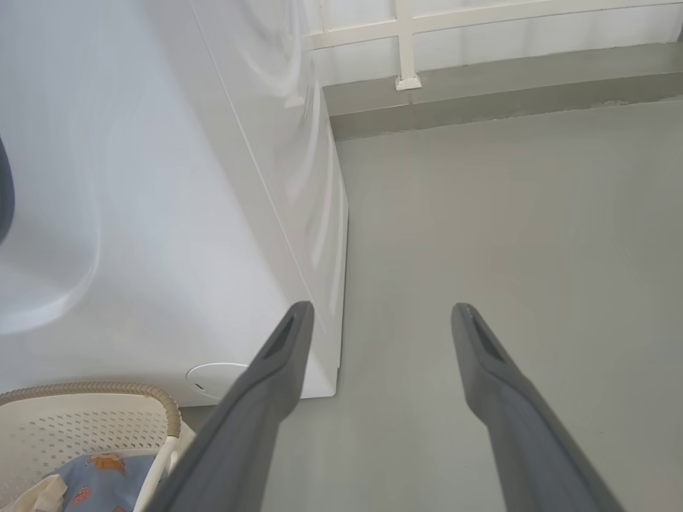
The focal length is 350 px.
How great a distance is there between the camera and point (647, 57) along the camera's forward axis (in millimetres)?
756

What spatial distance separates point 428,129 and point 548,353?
598 mm

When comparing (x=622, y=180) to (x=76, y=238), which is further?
(x=622, y=180)

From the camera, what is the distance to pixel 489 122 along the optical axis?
0.791 meters

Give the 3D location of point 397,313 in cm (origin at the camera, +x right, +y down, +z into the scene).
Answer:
(8.1, 8.2, 49.8)

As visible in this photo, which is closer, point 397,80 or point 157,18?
point 157,18

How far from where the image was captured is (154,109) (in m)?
0.174

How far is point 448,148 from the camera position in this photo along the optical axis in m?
0.753

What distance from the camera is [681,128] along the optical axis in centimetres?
63.5

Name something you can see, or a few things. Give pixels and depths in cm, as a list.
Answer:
- white rail post (405, 50): 79.5 cm
- low grey step (557, 79): 75.8 cm

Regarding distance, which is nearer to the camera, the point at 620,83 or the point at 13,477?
the point at 13,477

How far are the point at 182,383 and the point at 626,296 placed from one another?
560 mm

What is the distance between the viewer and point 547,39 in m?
0.820

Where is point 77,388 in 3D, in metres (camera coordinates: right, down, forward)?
(-0.270, 0.136, 0.370)

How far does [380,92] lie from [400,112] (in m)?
0.100

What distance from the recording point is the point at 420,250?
569 millimetres

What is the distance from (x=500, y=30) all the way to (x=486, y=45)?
0.146 ft

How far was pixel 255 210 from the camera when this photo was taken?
9.47 inches
